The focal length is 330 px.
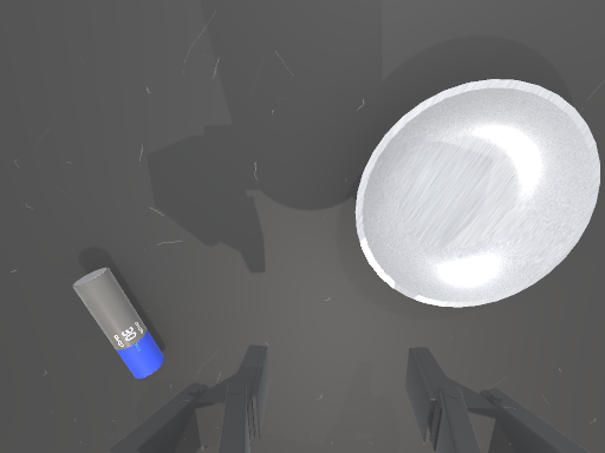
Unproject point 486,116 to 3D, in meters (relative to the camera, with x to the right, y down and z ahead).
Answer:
(0.079, -0.048, 0.140)

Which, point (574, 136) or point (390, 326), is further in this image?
point (390, 326)

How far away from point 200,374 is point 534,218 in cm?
20.9

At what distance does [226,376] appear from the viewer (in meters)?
0.209

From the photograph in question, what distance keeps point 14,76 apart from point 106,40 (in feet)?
0.157

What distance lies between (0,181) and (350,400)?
235mm

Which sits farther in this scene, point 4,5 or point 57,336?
point 57,336

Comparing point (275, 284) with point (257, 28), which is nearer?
point (257, 28)

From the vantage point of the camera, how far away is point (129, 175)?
0.163 m

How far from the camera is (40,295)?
19.0cm

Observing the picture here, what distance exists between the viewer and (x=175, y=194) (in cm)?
16.6

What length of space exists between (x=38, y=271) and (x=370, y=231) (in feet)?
0.610

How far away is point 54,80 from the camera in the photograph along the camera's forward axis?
0.486 ft

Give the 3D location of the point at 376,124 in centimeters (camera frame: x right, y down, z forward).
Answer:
(3.4, -4.7, 15.1)

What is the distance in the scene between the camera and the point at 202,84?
0.147 m

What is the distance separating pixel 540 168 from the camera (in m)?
0.148

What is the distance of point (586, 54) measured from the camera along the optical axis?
0.139 meters
